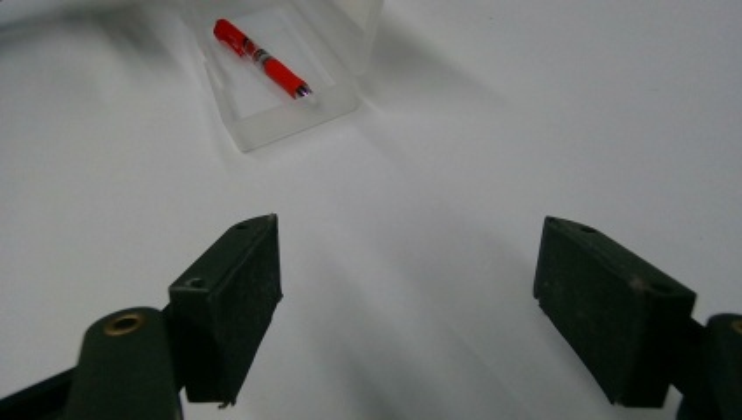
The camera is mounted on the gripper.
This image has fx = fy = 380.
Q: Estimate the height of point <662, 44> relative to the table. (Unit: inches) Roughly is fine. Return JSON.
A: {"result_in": 0}
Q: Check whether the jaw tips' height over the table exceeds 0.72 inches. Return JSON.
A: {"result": true}
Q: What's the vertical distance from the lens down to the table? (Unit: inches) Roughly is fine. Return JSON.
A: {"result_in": 5}
